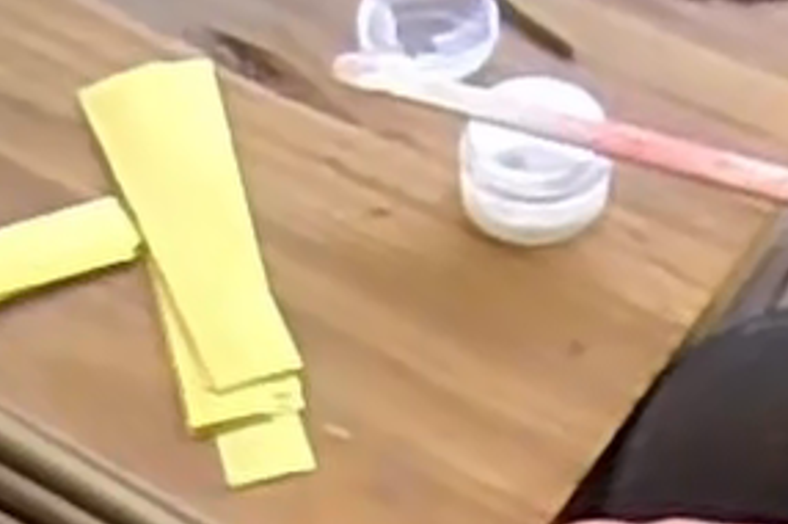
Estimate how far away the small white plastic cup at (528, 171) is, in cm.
49.5
